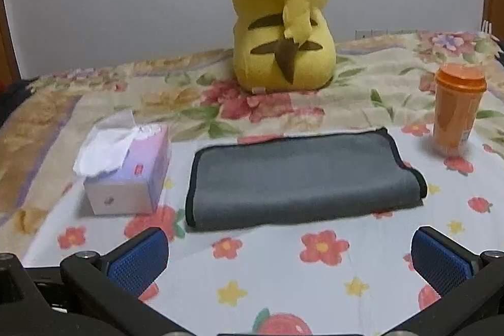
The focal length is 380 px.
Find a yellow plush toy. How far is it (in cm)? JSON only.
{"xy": [284, 44], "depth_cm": 74.5}
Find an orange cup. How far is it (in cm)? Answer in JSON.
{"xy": [460, 86], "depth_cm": 50.0}
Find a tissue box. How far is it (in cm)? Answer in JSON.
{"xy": [131, 189], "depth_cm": 43.2}
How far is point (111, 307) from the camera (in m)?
0.068
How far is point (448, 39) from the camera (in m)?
1.100
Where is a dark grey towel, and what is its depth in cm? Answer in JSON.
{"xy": [341, 175], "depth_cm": 50.0}
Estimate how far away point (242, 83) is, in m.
0.837
